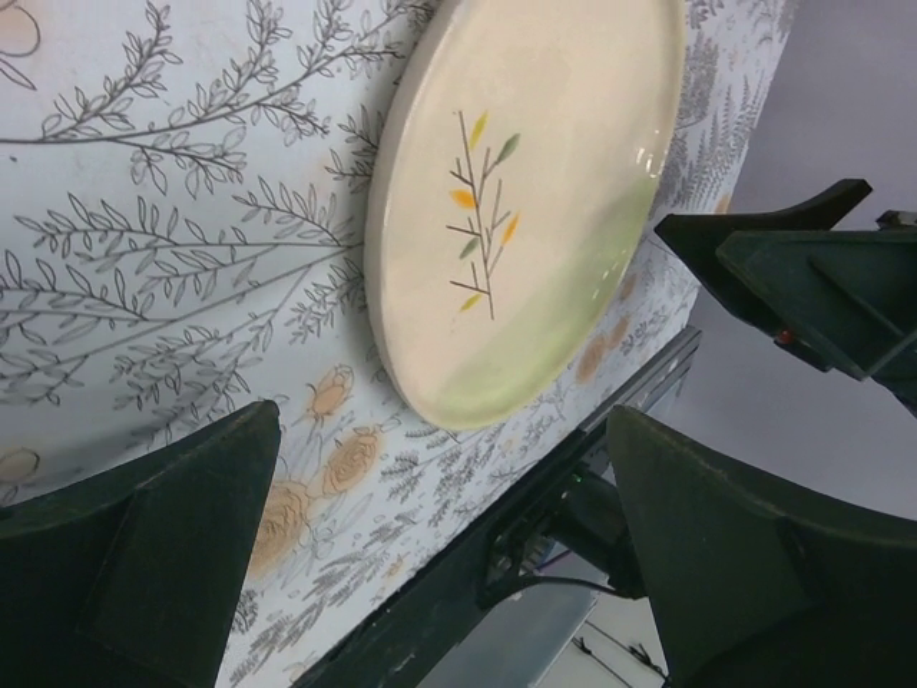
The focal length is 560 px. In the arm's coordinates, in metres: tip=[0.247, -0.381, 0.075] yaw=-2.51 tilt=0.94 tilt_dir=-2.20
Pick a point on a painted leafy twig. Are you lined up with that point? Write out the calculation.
Painted leafy twig: at (485, 230)
Spot straight below the gripper: (309, 345)
Offset right in the picture ≈ 0.076 m
Offset up in the picture ≈ 0.015 m
Picture right, in the arm's axes = (cos(yaw), sin(yaw)) = (cos(-2.51), sin(-2.51)) = (-0.807, -0.590)
Picture up, in the arm's axes = (-sin(yaw), cos(yaw)) = (0.590, -0.807)
Move = offset right · picture right + offset up · picture up = 0.076 · (-0.807, -0.590) + 0.015 · (0.590, -0.807) = (-0.052, -0.057) m
New position = tip + move = (0.247, -0.381) + (-0.052, -0.057) = (0.195, -0.438) m
Distance to move = √((-0.052)² + (-0.057)²) = 0.077 m
Lined up (within 0.02 m)? 0.077 ≥ 0.02, so no
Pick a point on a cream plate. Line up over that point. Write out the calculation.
Cream plate: at (526, 135)
Spot straight below the gripper: (309, 345)
Offset right in the picture ≈ 0.097 m
Offset up in the picture ≈ 0.046 m
Picture right, in the arm's axes = (cos(yaw), sin(yaw)) = (cos(-2.51), sin(-2.51)) = (-0.807, -0.590)
Picture up, in the arm's axes = (-sin(yaw), cos(yaw)) = (0.590, -0.807)
Move = offset right · picture right + offset up · picture up = 0.097 · (-0.807, -0.590) + 0.046 · (0.590, -0.807) = (-0.051, -0.094) m
New position = tip + move = (0.247, -0.381) + (-0.051, -0.094) = (0.196, -0.475) m
Distance to move = √((-0.051)² + (-0.094)²) = 0.107 m
Lined up before moving (within 0.02 m)? 0.107 ≥ 0.02, so no
